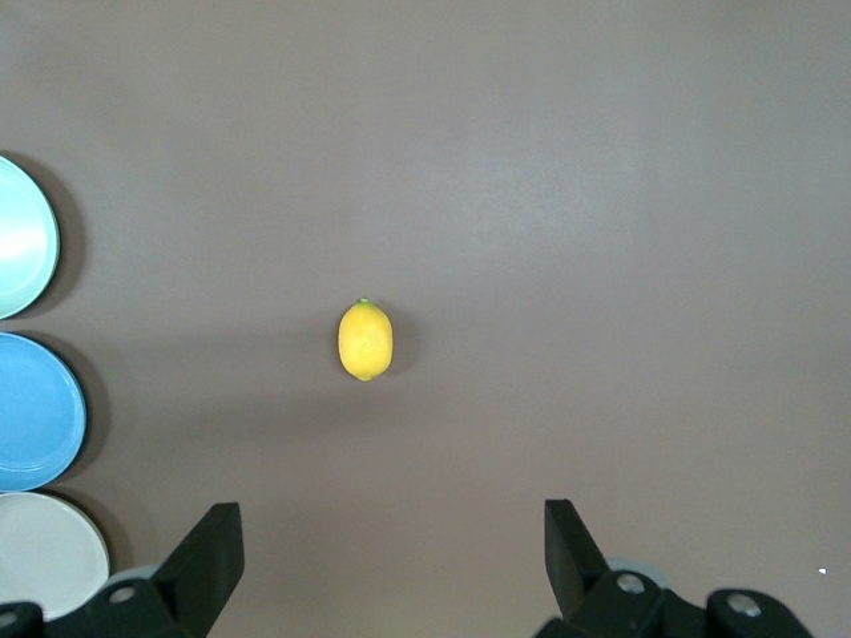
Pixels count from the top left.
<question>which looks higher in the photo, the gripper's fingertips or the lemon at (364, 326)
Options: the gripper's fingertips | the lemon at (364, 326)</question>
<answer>the lemon at (364, 326)</answer>
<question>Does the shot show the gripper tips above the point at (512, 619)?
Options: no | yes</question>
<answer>yes</answer>
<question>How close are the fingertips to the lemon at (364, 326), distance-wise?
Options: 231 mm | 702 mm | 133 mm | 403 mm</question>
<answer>403 mm</answer>
